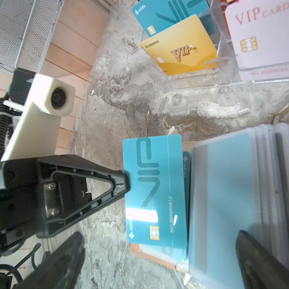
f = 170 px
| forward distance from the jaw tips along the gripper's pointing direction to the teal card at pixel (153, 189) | 4.9 cm |
